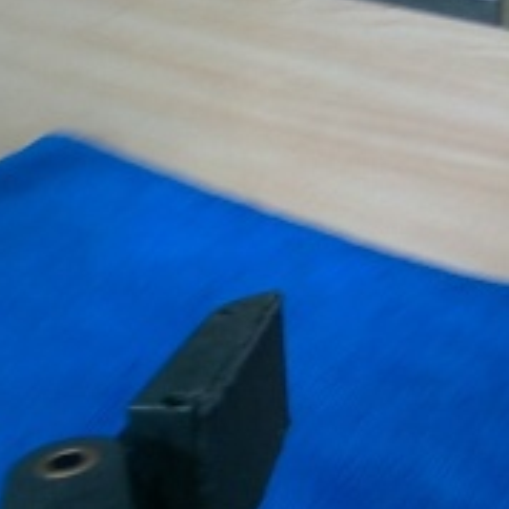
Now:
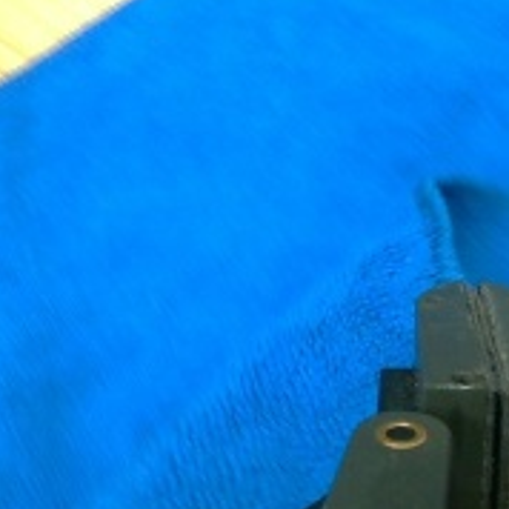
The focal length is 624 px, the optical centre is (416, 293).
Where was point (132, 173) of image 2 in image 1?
out of view
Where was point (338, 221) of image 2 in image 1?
out of view
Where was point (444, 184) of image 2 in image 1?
hidden
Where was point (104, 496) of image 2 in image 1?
out of view
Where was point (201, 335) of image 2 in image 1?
out of view
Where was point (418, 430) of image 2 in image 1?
on the gripper
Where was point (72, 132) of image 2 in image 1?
out of view
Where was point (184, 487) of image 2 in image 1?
out of view
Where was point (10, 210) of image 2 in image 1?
out of view
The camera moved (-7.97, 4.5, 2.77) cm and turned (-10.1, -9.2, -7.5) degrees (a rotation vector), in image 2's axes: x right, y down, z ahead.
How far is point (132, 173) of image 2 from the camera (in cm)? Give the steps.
Same point in image 1: out of view, so can't triangulate
Depth ≈ 19.3 cm
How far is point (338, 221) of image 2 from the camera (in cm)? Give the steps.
Same point in image 1: out of view, so can't triangulate
Depth ≈ 17.5 cm
